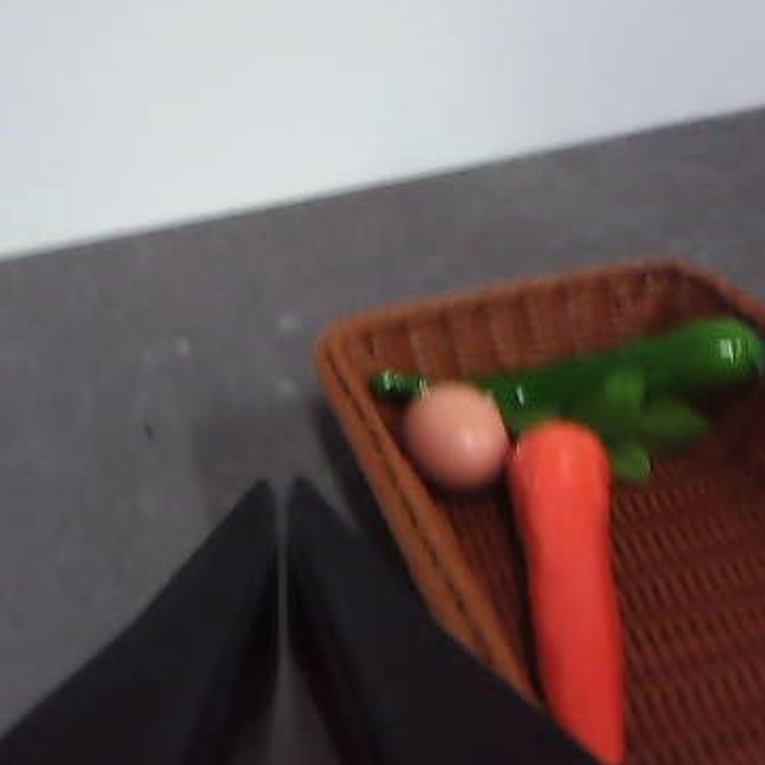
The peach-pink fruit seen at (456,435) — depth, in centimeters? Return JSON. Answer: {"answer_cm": 39.1}
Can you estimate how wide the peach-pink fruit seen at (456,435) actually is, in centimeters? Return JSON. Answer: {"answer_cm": 4.3}
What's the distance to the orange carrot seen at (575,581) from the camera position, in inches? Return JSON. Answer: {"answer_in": 12.6}
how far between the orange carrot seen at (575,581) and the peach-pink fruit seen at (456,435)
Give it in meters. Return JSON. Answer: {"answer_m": 0.084}
